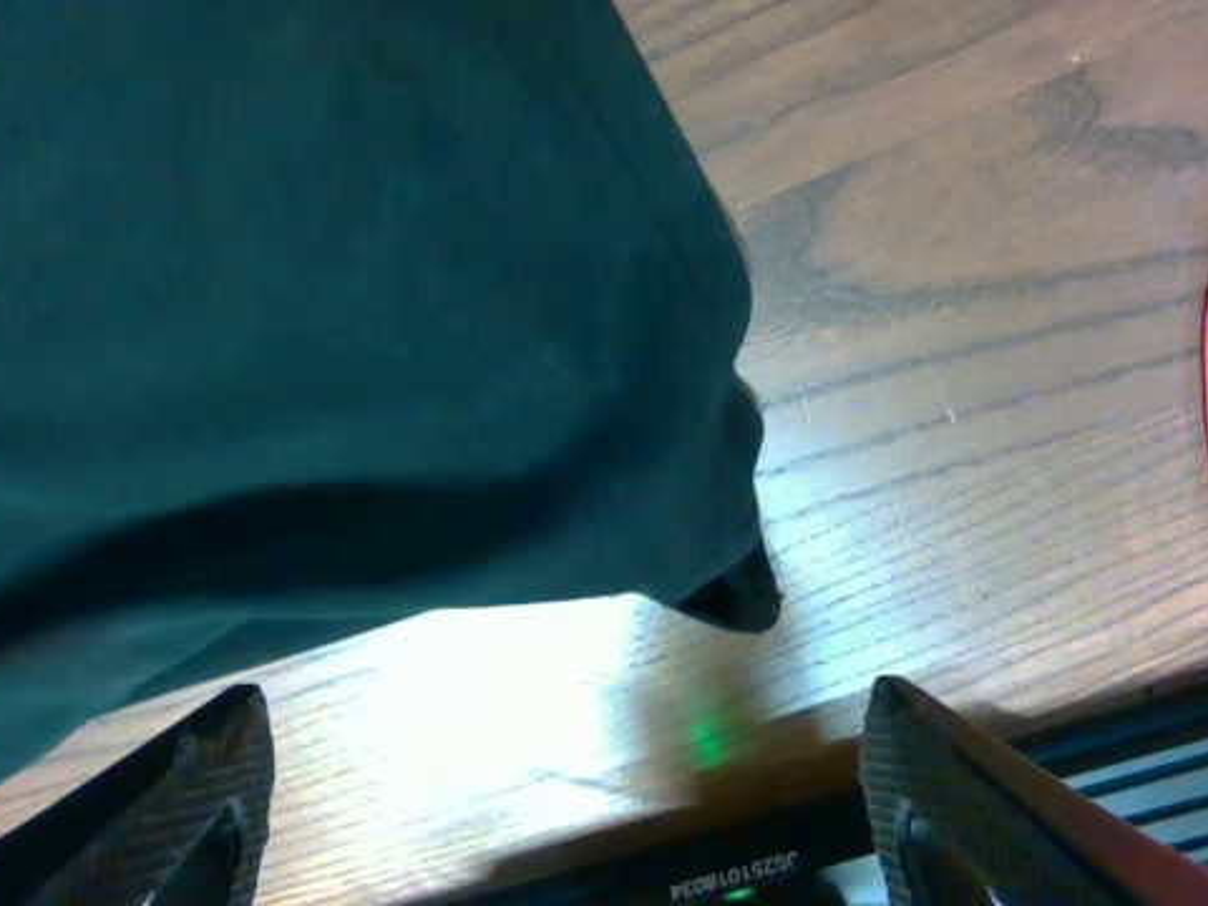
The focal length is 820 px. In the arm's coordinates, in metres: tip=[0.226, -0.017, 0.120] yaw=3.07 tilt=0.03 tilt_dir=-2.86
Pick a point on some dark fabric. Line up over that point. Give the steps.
Dark fabric: pixel (257, 280)
Where the gripper would land: (551, 378)
Gap right in the image ≈ -0.074 m
Gap up in the image ≈ 0.026 m
Image right, in the arm's axes = (cos(yaw), sin(yaw)) = (cos(3.07), sin(3.07)) = (-0.997, 0.072)
Image up, in the arm's axes = (-sin(yaw), cos(yaw)) = (-0.072, -0.997)
Move = gap right × image right + gap up × image up = -0.074 × (-0.997, 0.072) + 0.026 × (-0.072, -0.997) = (0.072, -0.031) m
Goal = tip + move = (0.226, -0.017) + (0.072, -0.031) = (0.298, -0.048) m
Length of the move = √(0.072² + (-0.031)²) = 0.078 m
Lined up to begin with (within 0.02 m)? 0.078 ≥ 0.02, so no
